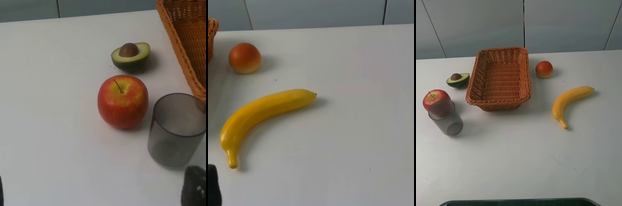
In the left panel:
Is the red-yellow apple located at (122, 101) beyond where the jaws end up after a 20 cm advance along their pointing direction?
yes
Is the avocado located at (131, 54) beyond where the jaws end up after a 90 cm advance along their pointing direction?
no
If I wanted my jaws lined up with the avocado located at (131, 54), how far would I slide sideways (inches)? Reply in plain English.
For the fingers to line up with the avocado located at (131, 54), the hand should shift 3 in right.
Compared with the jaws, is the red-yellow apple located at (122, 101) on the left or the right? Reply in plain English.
To center on the red-yellow apple located at (122, 101), the arm must translate right.
